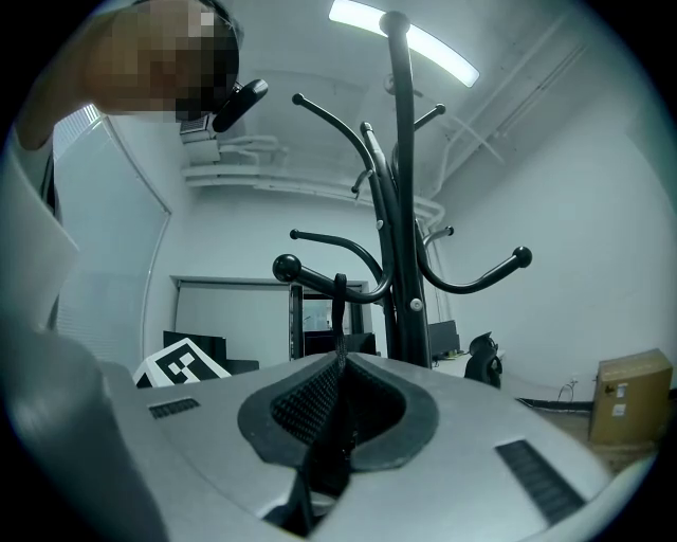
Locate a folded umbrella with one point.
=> There isn't a folded umbrella in this view.
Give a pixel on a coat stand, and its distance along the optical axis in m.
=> [401, 192], 0.14 metres
